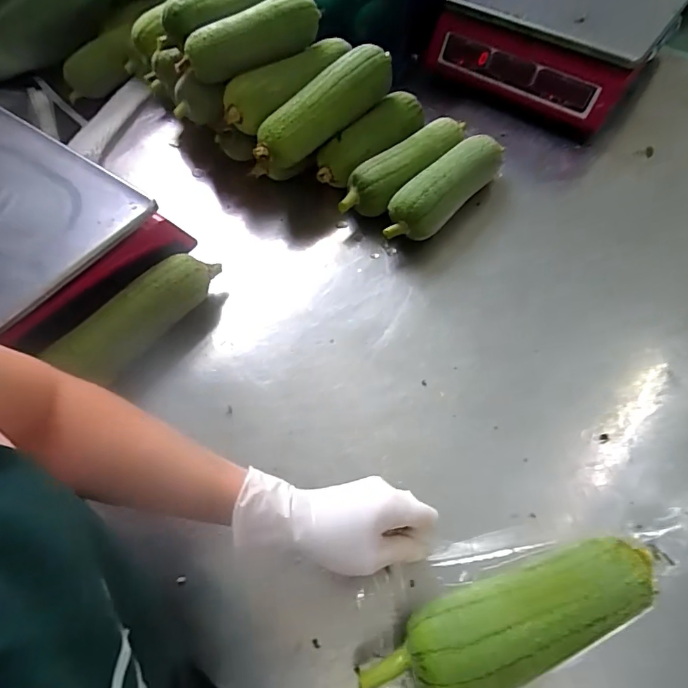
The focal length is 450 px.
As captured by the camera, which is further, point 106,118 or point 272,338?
point 106,118

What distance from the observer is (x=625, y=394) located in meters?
0.453

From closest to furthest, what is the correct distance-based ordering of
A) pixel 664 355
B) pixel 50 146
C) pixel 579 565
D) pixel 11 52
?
pixel 579 565, pixel 664 355, pixel 50 146, pixel 11 52

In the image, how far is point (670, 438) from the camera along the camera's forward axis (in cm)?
43.2

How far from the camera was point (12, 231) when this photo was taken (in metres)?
0.458

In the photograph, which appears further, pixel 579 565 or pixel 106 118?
pixel 106 118

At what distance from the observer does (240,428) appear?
1.511 feet

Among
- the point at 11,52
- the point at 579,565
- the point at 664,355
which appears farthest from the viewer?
the point at 11,52

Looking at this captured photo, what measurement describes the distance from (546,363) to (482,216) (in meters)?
0.224

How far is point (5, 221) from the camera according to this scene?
46.8cm

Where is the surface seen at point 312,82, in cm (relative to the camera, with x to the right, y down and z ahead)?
(-4.0, -32.6, 56.3)

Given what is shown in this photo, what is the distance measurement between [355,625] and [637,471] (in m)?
0.287

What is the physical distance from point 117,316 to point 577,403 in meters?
0.480

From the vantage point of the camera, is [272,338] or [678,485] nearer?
[678,485]

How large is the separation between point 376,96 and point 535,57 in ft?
0.748

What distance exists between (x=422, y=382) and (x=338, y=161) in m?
0.316

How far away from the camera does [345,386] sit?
47.6 centimetres

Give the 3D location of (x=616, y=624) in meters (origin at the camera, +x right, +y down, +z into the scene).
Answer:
(0.187, 0.192, 0.309)

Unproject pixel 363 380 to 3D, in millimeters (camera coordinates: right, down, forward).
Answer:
(20, 38, 478)

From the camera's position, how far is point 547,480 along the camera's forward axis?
414mm

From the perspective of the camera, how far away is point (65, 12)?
0.711 metres

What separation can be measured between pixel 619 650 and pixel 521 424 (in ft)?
0.615

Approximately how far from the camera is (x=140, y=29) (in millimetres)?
613
